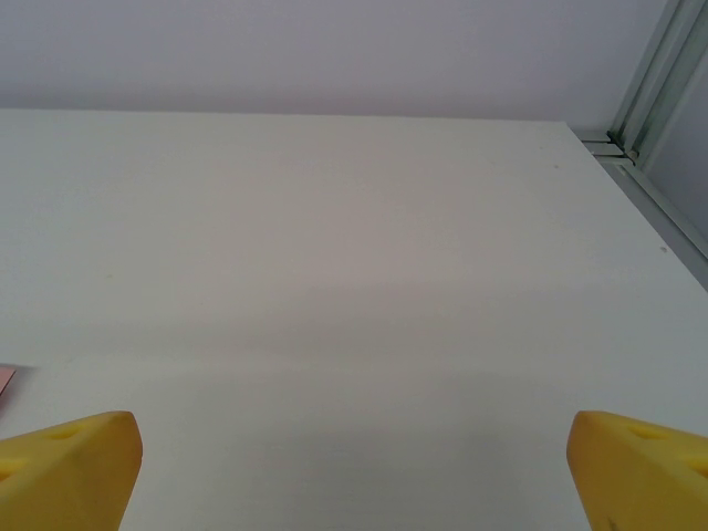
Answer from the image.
Is there an aluminium frame rail in this image?
yep
